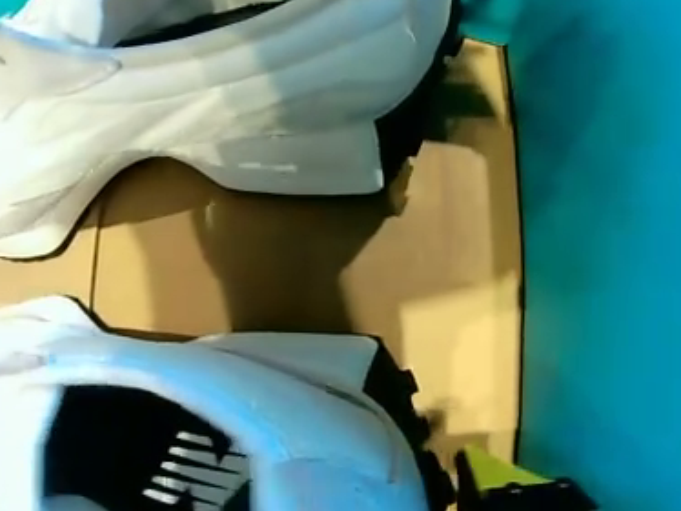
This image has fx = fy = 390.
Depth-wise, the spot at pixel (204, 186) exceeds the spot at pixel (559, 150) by 42 millimetres.
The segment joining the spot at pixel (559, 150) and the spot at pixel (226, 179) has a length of 139 millimetres.
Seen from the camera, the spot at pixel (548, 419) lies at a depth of 128 millimetres.
